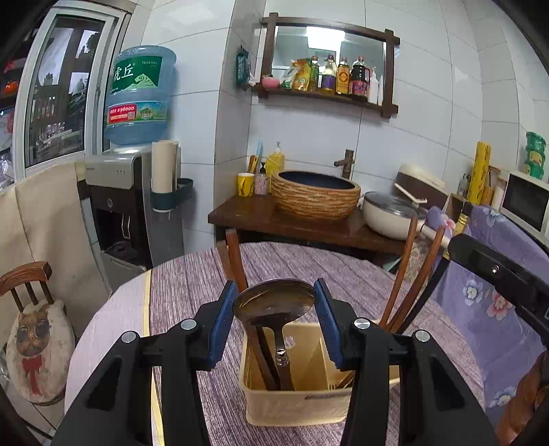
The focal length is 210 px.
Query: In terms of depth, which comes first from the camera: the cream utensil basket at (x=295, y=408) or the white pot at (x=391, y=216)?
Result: The cream utensil basket.
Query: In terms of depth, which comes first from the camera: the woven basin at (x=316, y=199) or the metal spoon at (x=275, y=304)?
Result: The metal spoon.
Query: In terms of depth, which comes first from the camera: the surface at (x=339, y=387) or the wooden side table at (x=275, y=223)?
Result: The surface at (x=339, y=387).
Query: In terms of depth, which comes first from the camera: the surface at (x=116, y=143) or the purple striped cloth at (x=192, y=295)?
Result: The purple striped cloth at (x=192, y=295).
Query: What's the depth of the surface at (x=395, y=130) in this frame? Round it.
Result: ~91 centimetres.
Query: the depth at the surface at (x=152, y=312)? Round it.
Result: ~32 centimetres.
